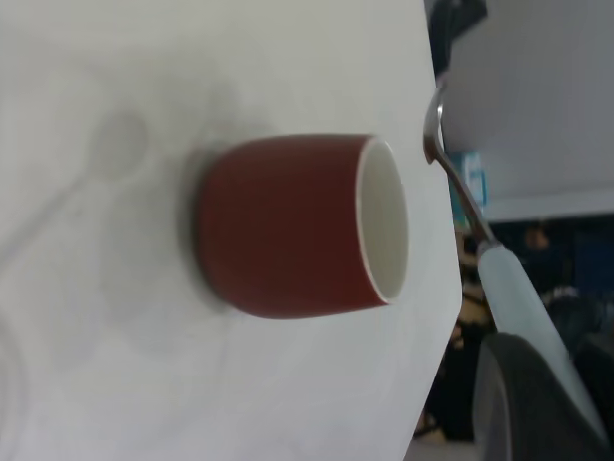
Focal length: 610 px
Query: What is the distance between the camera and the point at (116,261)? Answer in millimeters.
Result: Estimated at 253mm.
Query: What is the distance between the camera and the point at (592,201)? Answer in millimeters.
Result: Estimated at 1516mm.
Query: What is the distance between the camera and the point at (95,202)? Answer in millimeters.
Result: Estimated at 245mm.
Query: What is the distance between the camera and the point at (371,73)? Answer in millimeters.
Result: Estimated at 566mm.
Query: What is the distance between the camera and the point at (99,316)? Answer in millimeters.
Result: Estimated at 243mm.
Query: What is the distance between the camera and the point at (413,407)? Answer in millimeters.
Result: Estimated at 635mm.
